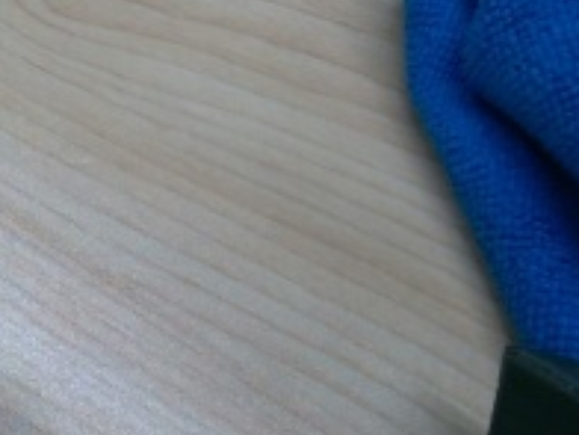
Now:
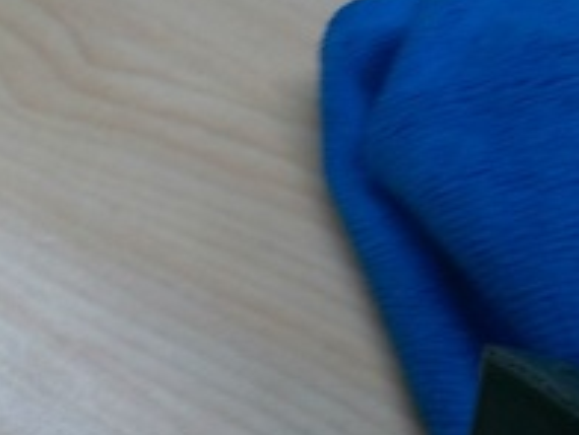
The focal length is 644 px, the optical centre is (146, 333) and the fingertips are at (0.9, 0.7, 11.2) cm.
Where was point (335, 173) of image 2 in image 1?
[421, 86]
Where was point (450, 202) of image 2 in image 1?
out of view
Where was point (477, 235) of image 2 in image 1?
out of view
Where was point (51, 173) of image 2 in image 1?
[88, 87]
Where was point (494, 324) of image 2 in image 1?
out of view
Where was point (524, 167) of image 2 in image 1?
out of view
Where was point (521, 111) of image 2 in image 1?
out of view
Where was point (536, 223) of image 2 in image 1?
out of view
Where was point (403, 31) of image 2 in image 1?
out of view
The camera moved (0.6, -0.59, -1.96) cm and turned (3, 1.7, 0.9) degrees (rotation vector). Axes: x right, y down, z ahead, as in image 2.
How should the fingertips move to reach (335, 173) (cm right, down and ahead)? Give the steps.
Match in image 1: (421, 86)
Lens distortion: small
Without the rotation = (421, 86) rotated by (-3, -1.7, -0.9) degrees = (390, 123)
Shift in x = 390 − 335 = 55 px
Pixels from centre = 390 − 146 = 244 px
Depth = (focal length × move right − pixels from centre × move ahead) / shift = (644 × 0.6 − 244 × (-1.96)) / 55 = (386.4 − (-478.24)) / 55 = 864.64 / 55 = 15.7 cm
Right of the camera = (x − centre x) × depth / focal length = (335 − 146) × 15.7 / 644 = 4.6 cm
Down from the camera = (y − centre y) × depth / focal length = (173 − 333) × 15.7 / 644 = -3.9 cm
From the fingertips = (right, down, depth) − fingertips = (4.6, -3.9, 15.7) − (0.9, 0.7, 11.2) = (3.7, -4.6, 4.5) cm
Between the fingers? no
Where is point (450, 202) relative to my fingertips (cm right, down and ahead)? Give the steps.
Match in image 1: out of view, so can't triangulate
Depth by eye ≈ 12.8 cm
Right of the camera = (x − centre x) × depth / focal length = (450 − 146) × 12.8 / 644 = 6.0 cm
Down from the camera = (y − centre y) × depth / focal length = (202 − 333) × 12.8 / 644 = -2.6 cm
From the fingertips = (right, down, depth) − fingertips = (6.0, -2.6, 12.8) − (0.9, 0.7, 11.2) = (5.1, -3.3, 1.6) cm
Between the fingers? no
